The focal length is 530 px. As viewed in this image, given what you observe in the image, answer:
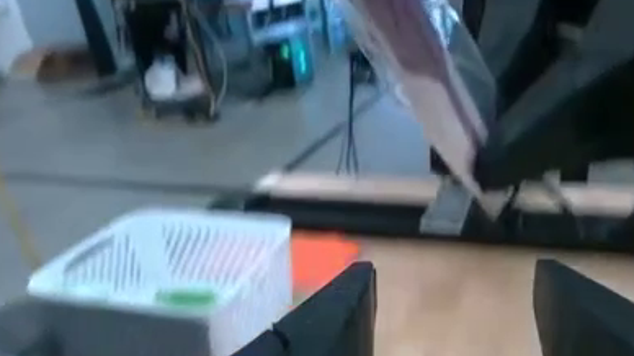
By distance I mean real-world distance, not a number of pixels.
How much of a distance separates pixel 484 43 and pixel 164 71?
487.2 centimetres

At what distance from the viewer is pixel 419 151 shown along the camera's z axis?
124.44 inches

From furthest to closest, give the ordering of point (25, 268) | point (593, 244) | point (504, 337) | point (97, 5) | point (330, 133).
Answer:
point (97, 5), point (330, 133), point (25, 268), point (593, 244), point (504, 337)

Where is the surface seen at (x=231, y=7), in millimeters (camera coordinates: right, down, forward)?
(-698, -1443, 4657)

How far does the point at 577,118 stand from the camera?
13.8 centimetres

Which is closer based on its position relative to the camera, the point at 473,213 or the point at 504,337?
the point at 504,337

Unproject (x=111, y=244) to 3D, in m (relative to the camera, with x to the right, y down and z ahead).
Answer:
(-0.202, 0.067, 0.567)

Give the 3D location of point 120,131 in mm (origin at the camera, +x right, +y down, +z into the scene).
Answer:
(-1555, -374, 4569)

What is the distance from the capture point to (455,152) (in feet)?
0.424

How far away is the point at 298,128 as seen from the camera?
400.7 centimetres

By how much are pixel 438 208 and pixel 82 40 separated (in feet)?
17.884

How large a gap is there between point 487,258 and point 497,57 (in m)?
0.452

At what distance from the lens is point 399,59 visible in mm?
117

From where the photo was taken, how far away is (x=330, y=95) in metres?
4.837

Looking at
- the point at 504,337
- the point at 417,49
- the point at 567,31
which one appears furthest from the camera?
the point at 504,337

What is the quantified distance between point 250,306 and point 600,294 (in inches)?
15.75

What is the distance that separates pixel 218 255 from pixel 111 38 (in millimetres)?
5251

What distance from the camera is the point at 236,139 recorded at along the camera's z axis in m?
3.970

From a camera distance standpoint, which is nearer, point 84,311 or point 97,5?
point 84,311

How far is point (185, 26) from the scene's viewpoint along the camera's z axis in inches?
181.84

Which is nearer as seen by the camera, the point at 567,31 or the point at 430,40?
the point at 430,40

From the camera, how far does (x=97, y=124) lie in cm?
478.6

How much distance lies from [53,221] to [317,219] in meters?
2.783
